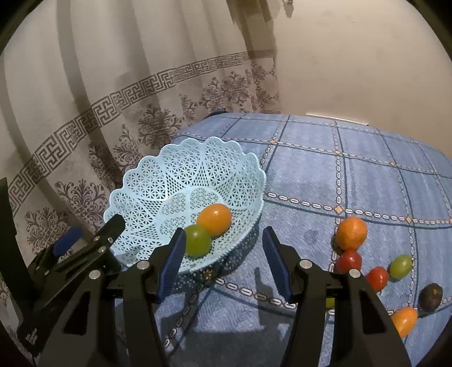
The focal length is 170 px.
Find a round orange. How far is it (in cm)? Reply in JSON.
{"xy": [215, 217], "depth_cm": 19.1}
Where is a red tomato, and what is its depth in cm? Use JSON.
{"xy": [349, 260], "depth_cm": 12.6}
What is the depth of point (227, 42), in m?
0.478
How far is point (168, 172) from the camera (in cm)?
28.3
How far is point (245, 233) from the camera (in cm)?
14.5
